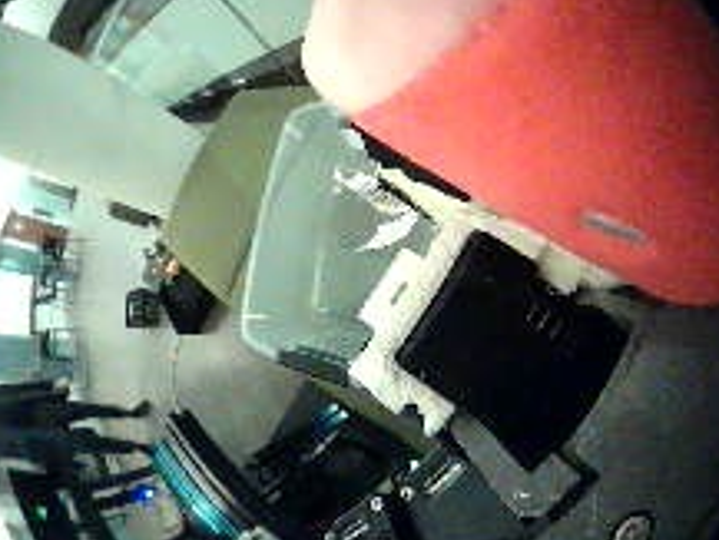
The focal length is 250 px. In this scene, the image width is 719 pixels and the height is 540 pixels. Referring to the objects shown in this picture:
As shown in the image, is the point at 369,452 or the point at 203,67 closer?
the point at 369,452

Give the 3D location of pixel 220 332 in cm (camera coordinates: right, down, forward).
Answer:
(-78.8, 36.0, 125.5)

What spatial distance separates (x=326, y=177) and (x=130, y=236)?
112.61 inches

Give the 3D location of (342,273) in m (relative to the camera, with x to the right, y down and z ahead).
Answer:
(-0.036, 0.007, 0.548)

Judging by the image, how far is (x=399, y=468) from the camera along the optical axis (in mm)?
513

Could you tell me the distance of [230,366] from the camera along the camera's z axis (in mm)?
1194

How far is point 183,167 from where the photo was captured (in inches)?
43.39

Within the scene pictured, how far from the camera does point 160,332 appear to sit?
147.5cm

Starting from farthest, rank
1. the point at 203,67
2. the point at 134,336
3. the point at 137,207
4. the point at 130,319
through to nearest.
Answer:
1. the point at 203,67
2. the point at 134,336
3. the point at 130,319
4. the point at 137,207

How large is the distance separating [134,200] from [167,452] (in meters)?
1.210

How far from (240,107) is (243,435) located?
1611 millimetres

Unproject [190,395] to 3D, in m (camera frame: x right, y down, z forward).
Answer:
(-1.081, 0.822, 1.270)

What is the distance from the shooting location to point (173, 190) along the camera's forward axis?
1100 mm

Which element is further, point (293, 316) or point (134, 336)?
point (134, 336)

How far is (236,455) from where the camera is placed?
3.565ft

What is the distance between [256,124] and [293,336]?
0.773 m

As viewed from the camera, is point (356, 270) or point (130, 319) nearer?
point (356, 270)

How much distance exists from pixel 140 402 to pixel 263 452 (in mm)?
2123

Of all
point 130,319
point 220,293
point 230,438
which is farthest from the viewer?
point 130,319

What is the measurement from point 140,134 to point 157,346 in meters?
1.500

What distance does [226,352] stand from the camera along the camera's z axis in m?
1.217

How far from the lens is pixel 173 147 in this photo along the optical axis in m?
1.002

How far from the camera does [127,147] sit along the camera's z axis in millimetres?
775
